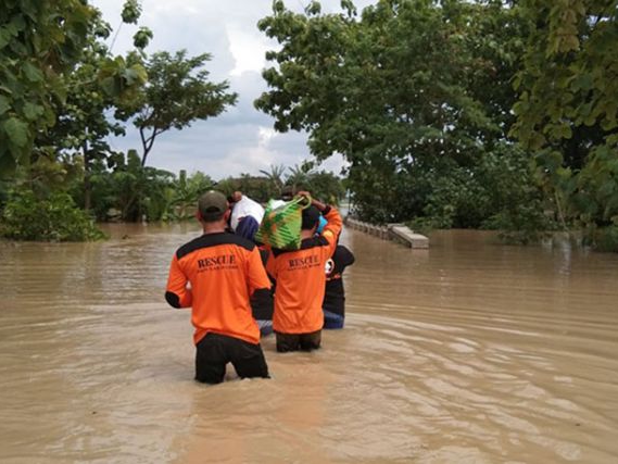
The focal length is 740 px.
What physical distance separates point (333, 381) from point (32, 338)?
122 inches

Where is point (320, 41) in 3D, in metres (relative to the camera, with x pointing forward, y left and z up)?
(26.16, -0.42, 6.76)

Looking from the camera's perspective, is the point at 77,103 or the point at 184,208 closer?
the point at 77,103

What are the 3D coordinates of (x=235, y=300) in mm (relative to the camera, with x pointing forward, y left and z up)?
(4911, 494, -458)

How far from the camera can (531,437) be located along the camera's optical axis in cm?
399

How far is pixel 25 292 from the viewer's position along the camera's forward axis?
9530mm

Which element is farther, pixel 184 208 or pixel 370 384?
pixel 184 208

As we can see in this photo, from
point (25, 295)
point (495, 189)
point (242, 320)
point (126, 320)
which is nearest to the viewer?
point (242, 320)

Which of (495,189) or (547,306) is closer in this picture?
(547,306)

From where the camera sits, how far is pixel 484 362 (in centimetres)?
578

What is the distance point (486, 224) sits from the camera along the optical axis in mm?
21648

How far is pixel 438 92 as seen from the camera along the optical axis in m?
23.7

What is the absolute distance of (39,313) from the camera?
7.98 m

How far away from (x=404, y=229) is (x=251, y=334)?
50.0 ft

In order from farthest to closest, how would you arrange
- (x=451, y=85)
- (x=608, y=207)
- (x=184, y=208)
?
(x=184, y=208)
(x=451, y=85)
(x=608, y=207)

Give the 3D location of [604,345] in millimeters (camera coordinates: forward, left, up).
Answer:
(6459, -2567, -982)

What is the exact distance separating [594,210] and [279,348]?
8964 mm

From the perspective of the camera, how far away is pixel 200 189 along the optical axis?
35632mm

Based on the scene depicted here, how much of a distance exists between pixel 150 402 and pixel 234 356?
0.62 metres

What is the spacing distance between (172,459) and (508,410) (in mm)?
2081

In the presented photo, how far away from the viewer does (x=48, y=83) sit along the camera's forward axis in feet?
33.4

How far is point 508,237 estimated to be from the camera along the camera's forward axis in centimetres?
1871

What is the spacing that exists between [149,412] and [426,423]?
1637mm
